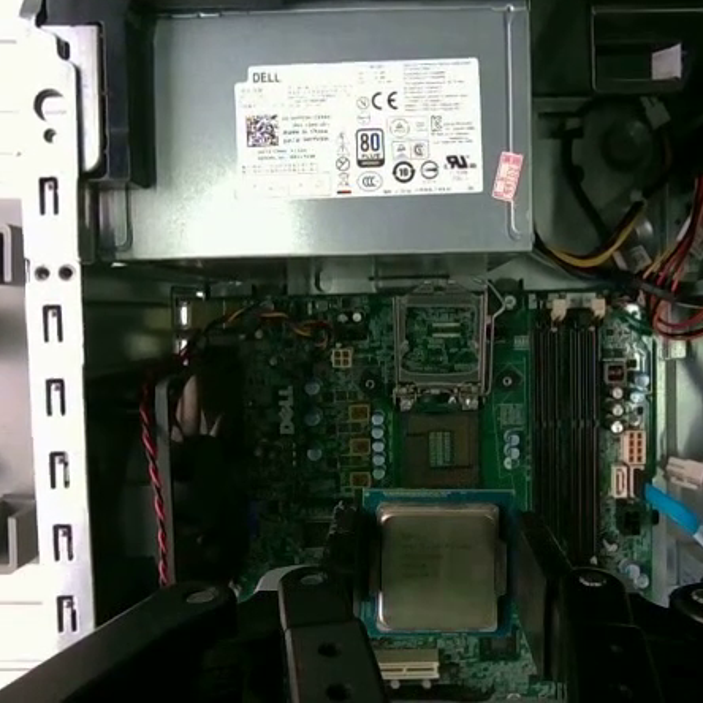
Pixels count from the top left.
<question>Can you estimate how wide the grey power supply at (323,149) actually is? (in m) Answer in JSON.</question>
<answer>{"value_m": 0.079}</answer>
<question>How long is it, the grey power supply at (323,149)? (in m) Answer in JSON.</question>
<answer>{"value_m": 0.119}</answer>
<question>Judging from the image, how far is the green motherboard at (307,418) from the bare socket at (442,453)? (in m) Answer in JSON.</question>
<answer>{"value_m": 0.076}</answer>
<question>Depth of the bare socket at (442,453) from the viewer? (in m) Answer in JSON.</question>
<answer>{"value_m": 0.345}</answer>
